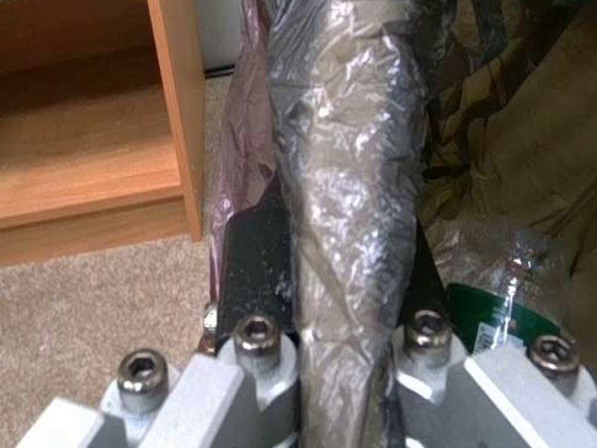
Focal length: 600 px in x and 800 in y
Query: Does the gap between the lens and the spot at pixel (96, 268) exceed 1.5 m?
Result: No.
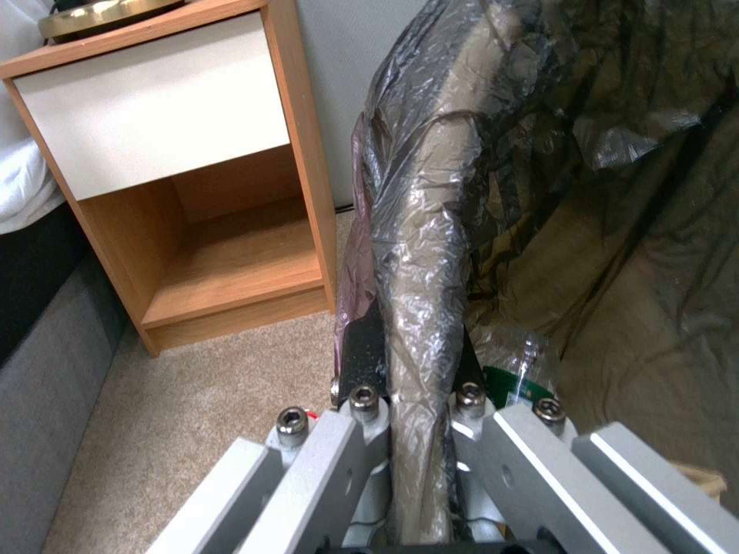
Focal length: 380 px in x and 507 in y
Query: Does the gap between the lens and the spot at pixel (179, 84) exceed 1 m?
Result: No.
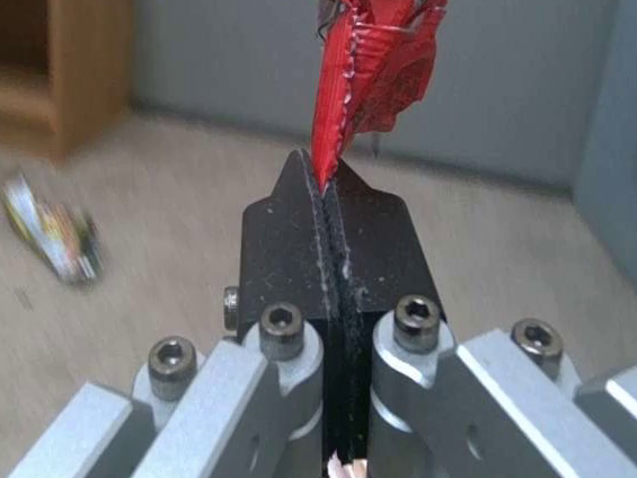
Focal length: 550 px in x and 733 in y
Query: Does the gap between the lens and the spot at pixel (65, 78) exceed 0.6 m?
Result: Yes.
